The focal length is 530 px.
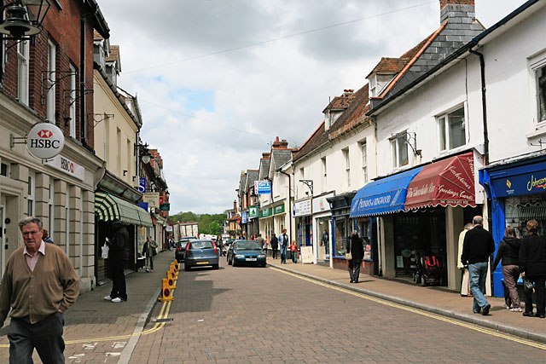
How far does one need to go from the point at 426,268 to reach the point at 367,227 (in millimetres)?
5666

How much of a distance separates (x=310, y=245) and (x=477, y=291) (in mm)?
21368

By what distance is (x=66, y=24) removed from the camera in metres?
14.7

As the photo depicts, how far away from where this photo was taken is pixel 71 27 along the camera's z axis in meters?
15.1

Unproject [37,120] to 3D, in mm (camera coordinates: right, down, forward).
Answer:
(-5080, -1323, 11398)

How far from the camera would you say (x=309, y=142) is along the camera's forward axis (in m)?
35.4

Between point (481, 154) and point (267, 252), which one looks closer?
point (481, 154)

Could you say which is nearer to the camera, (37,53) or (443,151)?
(37,53)

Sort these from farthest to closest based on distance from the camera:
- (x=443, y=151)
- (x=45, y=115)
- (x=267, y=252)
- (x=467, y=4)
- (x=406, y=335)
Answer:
(x=267, y=252) > (x=467, y=4) > (x=443, y=151) > (x=45, y=115) > (x=406, y=335)

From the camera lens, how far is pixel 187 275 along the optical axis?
2378 cm

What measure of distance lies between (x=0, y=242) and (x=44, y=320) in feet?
21.3

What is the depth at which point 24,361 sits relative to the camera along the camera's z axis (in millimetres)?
4773

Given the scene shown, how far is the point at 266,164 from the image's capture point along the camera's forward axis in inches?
1962

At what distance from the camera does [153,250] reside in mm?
33781

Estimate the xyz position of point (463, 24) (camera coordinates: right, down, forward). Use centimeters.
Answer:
(740, -613, 2055)

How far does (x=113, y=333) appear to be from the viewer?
911 cm

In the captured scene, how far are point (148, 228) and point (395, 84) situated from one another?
25215mm

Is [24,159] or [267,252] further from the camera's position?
[267,252]

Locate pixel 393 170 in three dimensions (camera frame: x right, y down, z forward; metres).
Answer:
(4.30, -0.40, 18.88)

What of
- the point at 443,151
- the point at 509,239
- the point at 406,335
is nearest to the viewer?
the point at 406,335

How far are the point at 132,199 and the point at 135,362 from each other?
66.0 feet

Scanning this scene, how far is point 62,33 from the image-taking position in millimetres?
14211

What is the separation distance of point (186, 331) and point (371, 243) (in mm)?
12510
